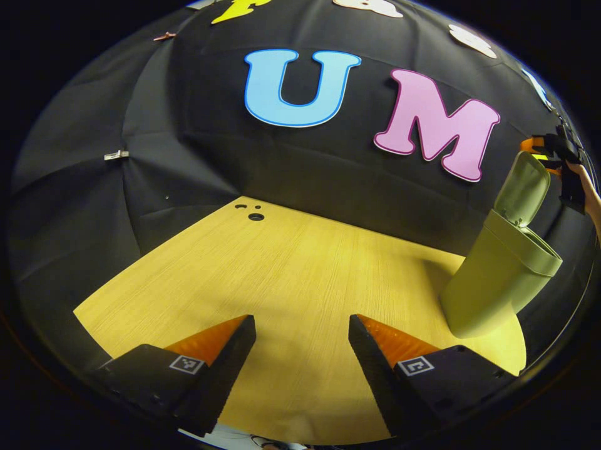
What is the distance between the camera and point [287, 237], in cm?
58.0
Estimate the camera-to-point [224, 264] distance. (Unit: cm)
42.7
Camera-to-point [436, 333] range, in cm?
30.4
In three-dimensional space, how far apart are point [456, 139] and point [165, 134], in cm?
97.0
